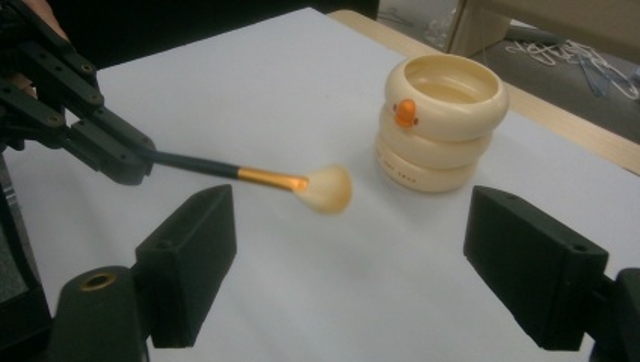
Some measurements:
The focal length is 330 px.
distant one of the spot at pixel (338, 174), the spot at pixel (411, 331): spot at pixel (411, 331)
camera proximity the spot at pixel (154, 134) vs the spot at pixel (438, 44): spot at pixel (154, 134)
more distant of the spot at pixel (225, 208) / the spot at pixel (210, 122): spot at pixel (210, 122)
depth reading for the spot at pixel (213, 237) (inches): 3.2
